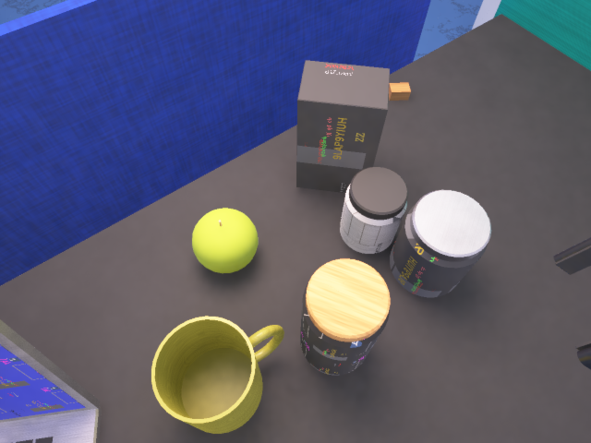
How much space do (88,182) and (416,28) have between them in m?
0.770

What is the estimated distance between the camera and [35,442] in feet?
1.385

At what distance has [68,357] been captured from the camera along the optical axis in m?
0.476

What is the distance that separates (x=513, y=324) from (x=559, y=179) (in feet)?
0.781

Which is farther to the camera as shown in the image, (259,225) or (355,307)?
(259,225)

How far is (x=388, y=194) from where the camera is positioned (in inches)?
18.58

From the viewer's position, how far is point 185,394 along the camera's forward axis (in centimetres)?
45.4

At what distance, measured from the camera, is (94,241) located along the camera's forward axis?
55.0cm

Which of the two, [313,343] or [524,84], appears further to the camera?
[524,84]

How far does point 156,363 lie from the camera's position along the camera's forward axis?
1.221ft

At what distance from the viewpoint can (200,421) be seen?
348 millimetres

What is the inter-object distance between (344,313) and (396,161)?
0.325 m

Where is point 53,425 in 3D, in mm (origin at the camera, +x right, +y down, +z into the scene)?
(-243, 204, 431)

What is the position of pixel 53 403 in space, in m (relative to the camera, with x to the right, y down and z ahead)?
(-0.232, 0.174, 0.411)

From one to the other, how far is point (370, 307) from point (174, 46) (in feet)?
1.608

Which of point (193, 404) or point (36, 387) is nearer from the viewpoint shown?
point (36, 387)

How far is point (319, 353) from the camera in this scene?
1.340 ft
